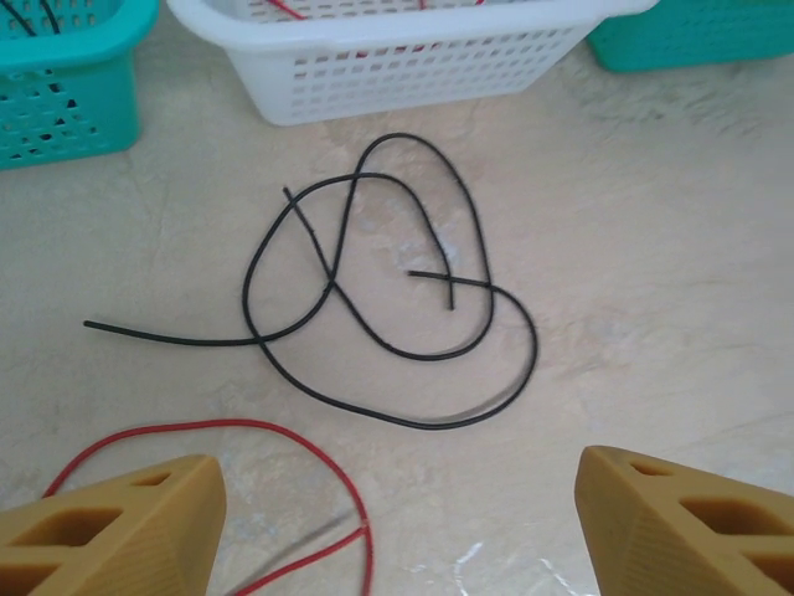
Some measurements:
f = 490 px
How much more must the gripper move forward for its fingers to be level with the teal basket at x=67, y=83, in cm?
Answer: 15.9 cm.
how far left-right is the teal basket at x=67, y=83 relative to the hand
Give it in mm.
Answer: Left: 145 mm.
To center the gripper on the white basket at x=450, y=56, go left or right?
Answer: Right.
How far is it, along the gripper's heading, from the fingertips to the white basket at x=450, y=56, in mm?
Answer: 230 mm.
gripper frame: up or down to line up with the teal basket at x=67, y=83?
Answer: Up.
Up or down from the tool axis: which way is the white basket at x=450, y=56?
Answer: Up.
